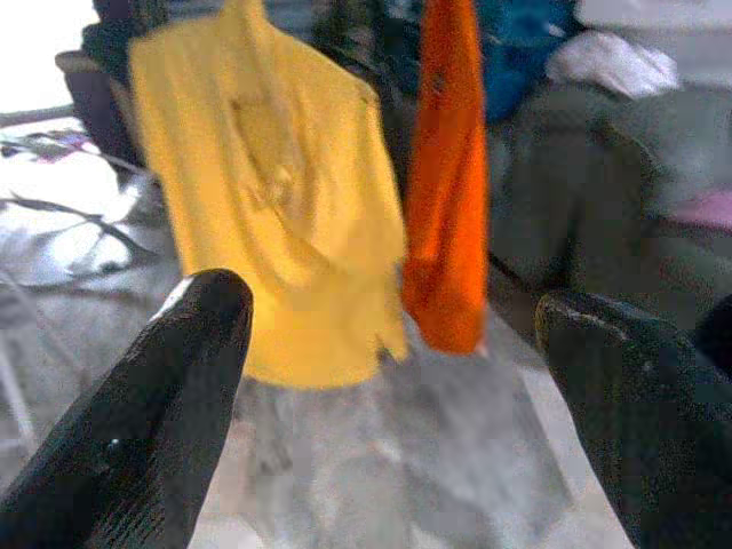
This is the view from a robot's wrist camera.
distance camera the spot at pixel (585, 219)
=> 1.000 meters or so.
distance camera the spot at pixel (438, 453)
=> 0.897 meters or so.
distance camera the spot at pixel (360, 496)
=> 0.834 meters or so.
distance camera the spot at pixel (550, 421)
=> 0.952 meters or so.
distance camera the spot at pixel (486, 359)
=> 1.082 meters or so.
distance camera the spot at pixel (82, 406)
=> 0.060 meters or so.
